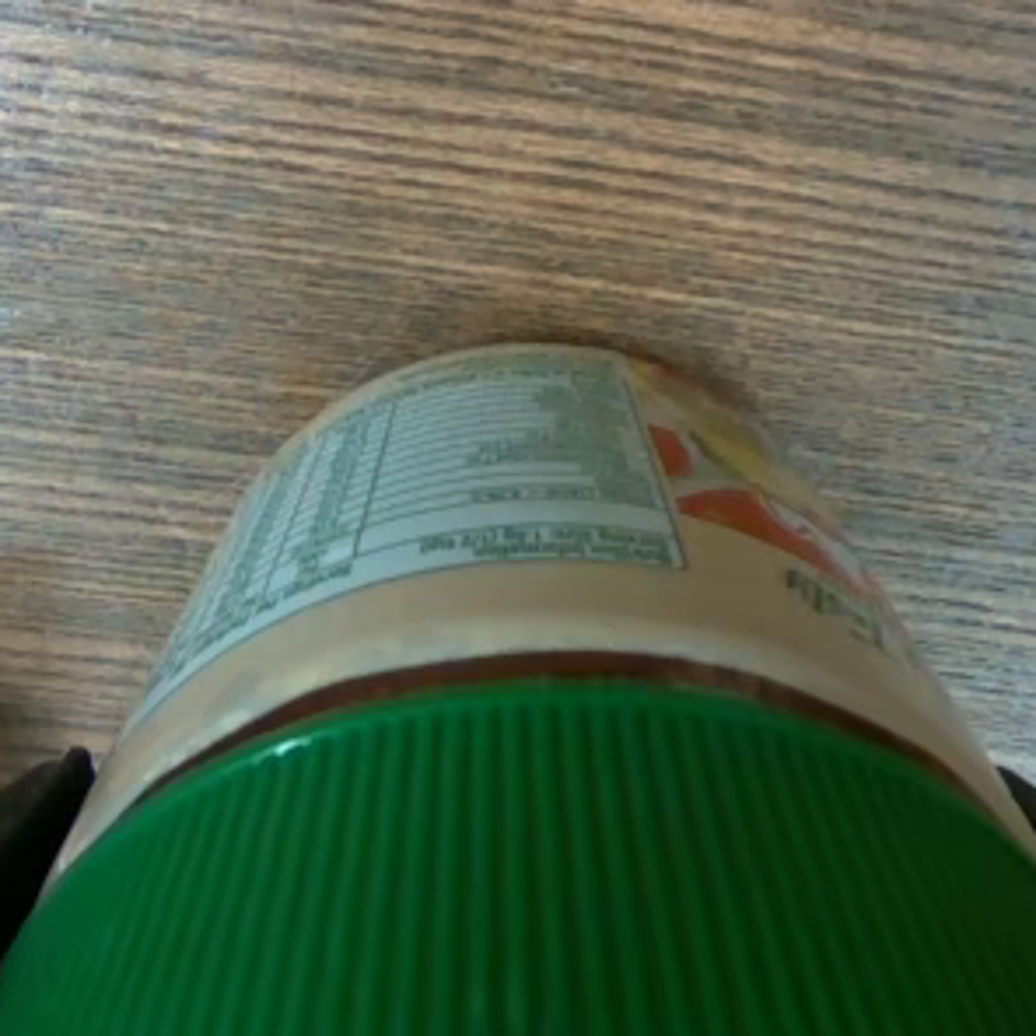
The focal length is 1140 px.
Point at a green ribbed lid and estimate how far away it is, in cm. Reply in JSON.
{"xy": [579, 859], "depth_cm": 5.2}
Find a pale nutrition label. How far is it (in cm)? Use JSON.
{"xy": [477, 470], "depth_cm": 8.4}
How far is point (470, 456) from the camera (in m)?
0.086
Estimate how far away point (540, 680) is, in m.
0.061
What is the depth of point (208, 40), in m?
0.105
